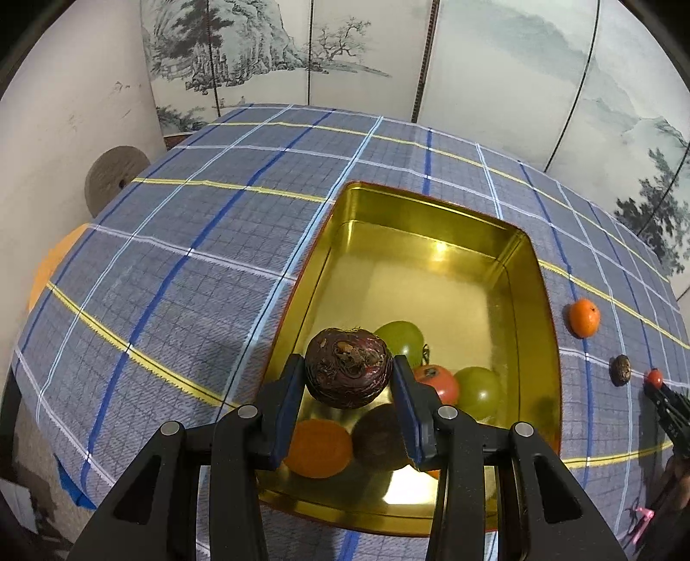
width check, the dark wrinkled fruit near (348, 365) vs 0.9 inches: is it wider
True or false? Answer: True.
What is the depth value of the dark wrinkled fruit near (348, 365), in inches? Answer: Approx. 4.1 inches.
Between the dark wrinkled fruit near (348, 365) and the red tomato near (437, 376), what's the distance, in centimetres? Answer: Approx. 6.0 centimetres.
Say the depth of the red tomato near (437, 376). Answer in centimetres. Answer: Approx. 13.5 centimetres.
